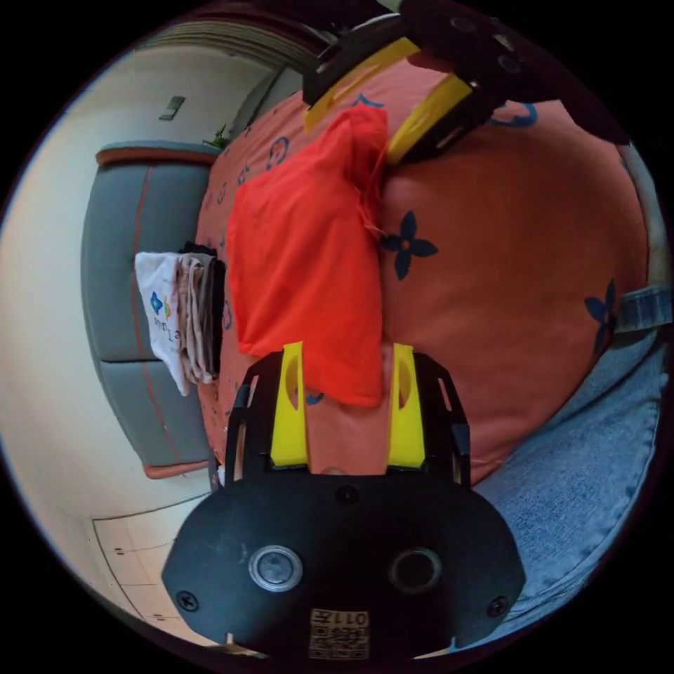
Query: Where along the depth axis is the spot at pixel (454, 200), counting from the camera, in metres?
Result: The distance between the lens and the spot at pixel (454, 200) is 0.093 m.
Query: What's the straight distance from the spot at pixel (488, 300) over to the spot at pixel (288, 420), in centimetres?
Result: The direct distance between the spot at pixel (488, 300) and the spot at pixel (288, 420) works out to 12.3 cm.
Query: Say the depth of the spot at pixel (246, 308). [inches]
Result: In camera coordinates, the spot at pixel (246, 308) has a depth of 11.7 in.
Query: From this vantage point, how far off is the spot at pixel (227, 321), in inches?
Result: Looking through the camera, the spot at pixel (227, 321) is about 17.6 in away.
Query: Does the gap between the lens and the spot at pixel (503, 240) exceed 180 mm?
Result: no
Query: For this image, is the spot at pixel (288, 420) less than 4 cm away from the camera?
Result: no
